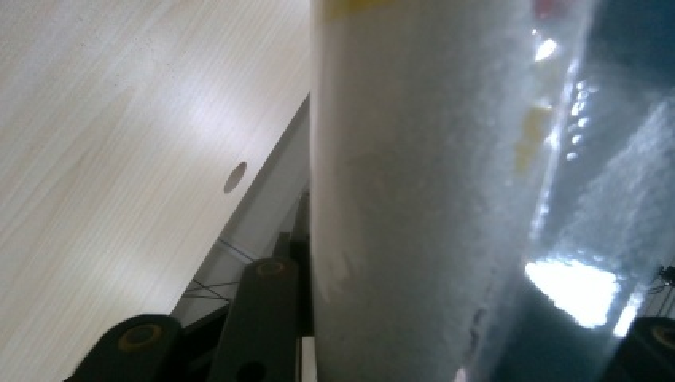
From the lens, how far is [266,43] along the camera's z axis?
0.305 meters

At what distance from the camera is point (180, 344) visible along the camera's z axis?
6.3cm

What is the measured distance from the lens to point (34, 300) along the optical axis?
212 millimetres

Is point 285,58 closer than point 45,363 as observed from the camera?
No

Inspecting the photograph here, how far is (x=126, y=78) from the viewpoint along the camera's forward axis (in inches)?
7.27

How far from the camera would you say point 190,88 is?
0.239 meters

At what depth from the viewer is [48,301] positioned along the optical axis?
22.5 cm

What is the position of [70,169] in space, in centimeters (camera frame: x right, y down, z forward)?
(-14.2, -1.1, 18.4)

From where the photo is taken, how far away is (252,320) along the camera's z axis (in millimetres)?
63

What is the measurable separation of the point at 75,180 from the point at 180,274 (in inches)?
10.18

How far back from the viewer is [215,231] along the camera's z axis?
1.505ft

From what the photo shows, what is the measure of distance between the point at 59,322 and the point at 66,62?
0.197 m

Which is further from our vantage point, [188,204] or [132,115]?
[188,204]

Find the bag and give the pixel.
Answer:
[414, 198]

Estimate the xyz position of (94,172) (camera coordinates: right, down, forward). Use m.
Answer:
(-0.141, -0.011, 0.200)

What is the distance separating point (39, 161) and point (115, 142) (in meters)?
0.042

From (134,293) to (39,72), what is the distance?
25.0 centimetres

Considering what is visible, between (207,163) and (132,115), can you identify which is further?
(207,163)
